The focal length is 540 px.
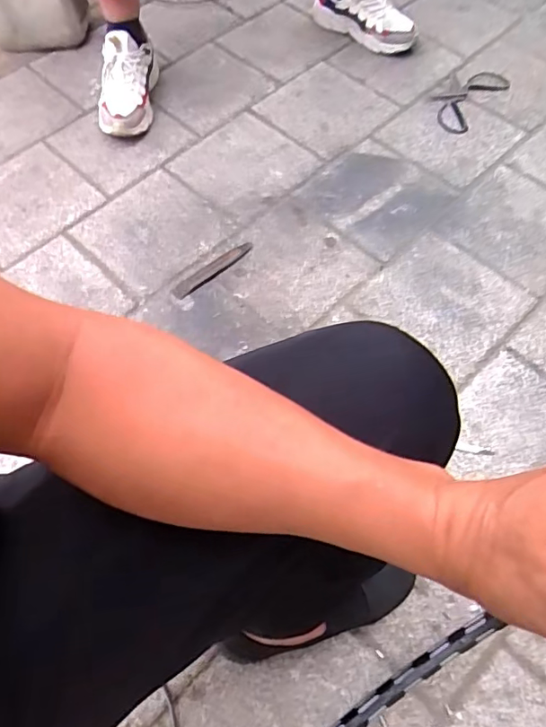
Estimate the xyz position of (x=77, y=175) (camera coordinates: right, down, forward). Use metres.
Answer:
(-0.397, -0.382, 1.087)

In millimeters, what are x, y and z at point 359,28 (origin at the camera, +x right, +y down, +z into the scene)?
(200, -774, 1234)

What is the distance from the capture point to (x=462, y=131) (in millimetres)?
1126

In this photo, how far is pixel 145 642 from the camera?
345 millimetres

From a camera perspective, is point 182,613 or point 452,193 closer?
point 182,613

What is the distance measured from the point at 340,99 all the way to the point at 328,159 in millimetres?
180

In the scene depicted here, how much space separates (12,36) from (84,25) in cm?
19.8

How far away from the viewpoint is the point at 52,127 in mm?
1169

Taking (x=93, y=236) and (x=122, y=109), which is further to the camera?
(x=122, y=109)

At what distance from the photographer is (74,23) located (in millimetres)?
1200

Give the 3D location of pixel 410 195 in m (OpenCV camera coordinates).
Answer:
(0.272, -0.332, 1.056)

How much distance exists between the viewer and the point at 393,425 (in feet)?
1.25

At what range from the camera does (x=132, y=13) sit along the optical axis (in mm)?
1046

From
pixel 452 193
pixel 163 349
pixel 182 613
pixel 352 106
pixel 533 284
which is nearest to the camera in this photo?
pixel 163 349

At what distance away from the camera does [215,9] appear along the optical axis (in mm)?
1336

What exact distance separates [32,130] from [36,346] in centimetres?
112.6

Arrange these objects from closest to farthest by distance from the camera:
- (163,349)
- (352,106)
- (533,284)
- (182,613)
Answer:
(163,349) → (182,613) → (533,284) → (352,106)

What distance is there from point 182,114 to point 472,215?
648 millimetres

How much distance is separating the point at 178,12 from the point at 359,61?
0.51 metres

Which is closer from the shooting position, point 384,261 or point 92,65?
point 384,261

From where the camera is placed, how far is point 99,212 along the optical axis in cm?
103.2

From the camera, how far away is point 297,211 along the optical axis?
1.05 meters
